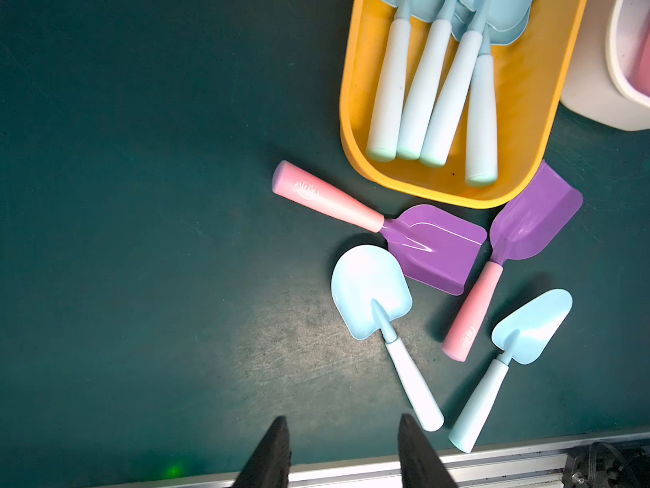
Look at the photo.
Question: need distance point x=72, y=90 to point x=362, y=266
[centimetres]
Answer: They're about 26.3 centimetres apart.

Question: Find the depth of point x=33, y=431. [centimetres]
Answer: Its depth is about 26.3 centimetres.

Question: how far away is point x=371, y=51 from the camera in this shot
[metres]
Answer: 0.241 metres, roughly.

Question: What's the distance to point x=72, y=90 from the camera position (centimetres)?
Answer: Roughly 22.7 centimetres.

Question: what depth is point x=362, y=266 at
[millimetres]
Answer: It's roughly 260 millimetres from the lens.

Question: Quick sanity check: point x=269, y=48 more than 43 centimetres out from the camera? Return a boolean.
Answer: false

